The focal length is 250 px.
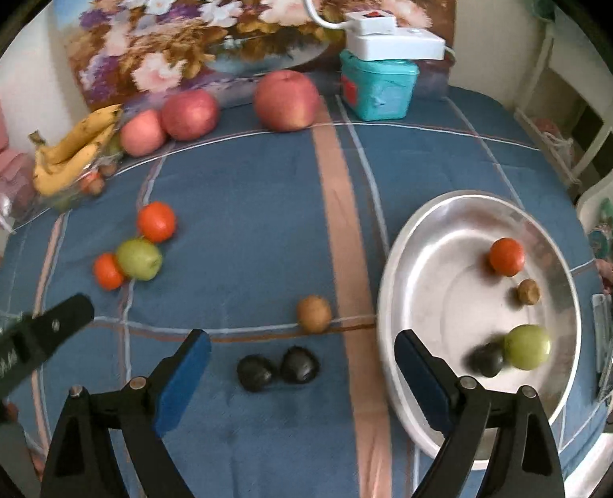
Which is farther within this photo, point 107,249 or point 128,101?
point 128,101

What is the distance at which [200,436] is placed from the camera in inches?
5.31

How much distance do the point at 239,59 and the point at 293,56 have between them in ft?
0.24

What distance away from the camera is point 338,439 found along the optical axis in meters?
0.13

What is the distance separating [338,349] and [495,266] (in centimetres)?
15.9

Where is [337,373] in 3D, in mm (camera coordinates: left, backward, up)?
(-22, -156, -87)

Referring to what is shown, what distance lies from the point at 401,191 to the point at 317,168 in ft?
0.28

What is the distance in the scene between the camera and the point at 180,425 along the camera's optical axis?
13.8 cm

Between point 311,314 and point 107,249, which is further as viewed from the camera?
point 107,249

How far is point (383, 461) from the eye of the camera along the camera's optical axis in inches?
4.79

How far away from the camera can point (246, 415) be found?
5.67 inches

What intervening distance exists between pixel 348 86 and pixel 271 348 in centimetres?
30.5

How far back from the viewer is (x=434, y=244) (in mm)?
189

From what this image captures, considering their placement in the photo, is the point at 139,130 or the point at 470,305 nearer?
the point at 470,305

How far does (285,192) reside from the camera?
222 mm

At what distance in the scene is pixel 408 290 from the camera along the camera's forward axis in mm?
175

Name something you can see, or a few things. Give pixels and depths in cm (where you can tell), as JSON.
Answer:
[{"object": "metal plate", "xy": [454, 234], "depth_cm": 19.2}, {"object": "small brown fruit", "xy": [528, 292]}, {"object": "teal box", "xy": [378, 89], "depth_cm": 23.1}, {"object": "orange fruit", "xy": [506, 256], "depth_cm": 16.2}, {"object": "dark fruit", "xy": [487, 359], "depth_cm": 13.3}, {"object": "white power strip", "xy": [394, 41]}]

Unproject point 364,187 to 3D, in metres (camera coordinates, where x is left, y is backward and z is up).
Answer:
(-0.053, -0.218, 0.057)
